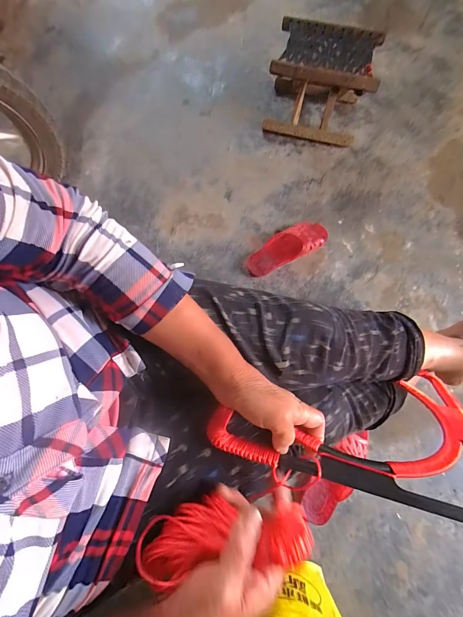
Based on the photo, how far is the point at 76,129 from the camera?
1016 mm

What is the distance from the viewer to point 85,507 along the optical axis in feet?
0.847

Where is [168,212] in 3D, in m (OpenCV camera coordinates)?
(-0.181, -0.278, 0.856)

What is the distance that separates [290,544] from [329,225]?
0.760 meters

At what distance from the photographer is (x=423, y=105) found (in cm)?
95.6

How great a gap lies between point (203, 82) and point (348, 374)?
109.9 cm

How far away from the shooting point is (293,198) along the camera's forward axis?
2.834 ft

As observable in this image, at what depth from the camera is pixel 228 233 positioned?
826 mm

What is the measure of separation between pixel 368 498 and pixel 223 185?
844 millimetres

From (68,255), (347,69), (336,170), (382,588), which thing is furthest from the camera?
(336,170)

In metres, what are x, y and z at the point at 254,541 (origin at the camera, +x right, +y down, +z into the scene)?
(0.019, 0.197, 0.250)

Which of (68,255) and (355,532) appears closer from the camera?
(68,255)

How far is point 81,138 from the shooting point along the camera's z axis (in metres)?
1.015

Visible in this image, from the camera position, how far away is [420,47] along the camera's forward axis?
1.021 meters

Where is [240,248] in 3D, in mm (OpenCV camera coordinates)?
(24, -164, 806)

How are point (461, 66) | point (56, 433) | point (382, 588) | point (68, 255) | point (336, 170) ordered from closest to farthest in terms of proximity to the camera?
point (56, 433)
point (68, 255)
point (382, 588)
point (336, 170)
point (461, 66)

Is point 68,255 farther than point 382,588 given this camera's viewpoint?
No

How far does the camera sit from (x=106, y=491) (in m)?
0.276

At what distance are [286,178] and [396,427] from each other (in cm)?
72.1

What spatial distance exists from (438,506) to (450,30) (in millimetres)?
1521

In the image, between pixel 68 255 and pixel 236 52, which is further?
pixel 236 52

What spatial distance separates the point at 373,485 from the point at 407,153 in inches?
37.76

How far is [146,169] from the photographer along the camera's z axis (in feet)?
2.804
